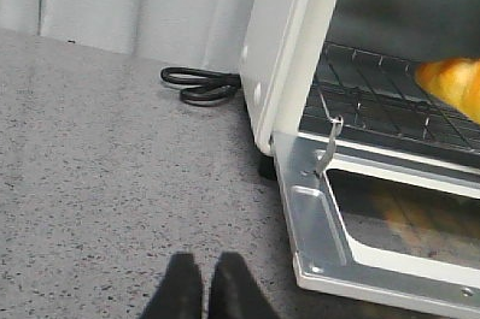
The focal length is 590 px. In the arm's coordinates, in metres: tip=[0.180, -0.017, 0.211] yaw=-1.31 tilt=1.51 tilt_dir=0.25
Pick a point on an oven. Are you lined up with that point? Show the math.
Oven: pixel (287, 43)
Going straight down, the gripper lands: below the picture
Error right in the picture ~ 0.060 m
Error up in the picture ~ 0.284 m
Picture right, in the arm's axes = (cos(yaw), sin(yaw)) = (cos(-1.31), sin(-1.31)) = (0.258, -0.966)
Picture up, in the arm's axes = (-sin(yaw), cos(yaw)) = (0.966, 0.258)
Move = error right * picture right + error up * picture up = 0.060 * (0.258, -0.966) + 0.284 * (0.966, 0.258) = (0.290, 0.015) m
Goal = tip + move = (0.180, -0.017) + (0.290, 0.015) = (0.470, -0.002) m
Length of the move = sqrt(0.290**2 + 0.015**2) = 0.290 m
Lined up (within 0.02 m)? 0.290 >= 0.02, so no
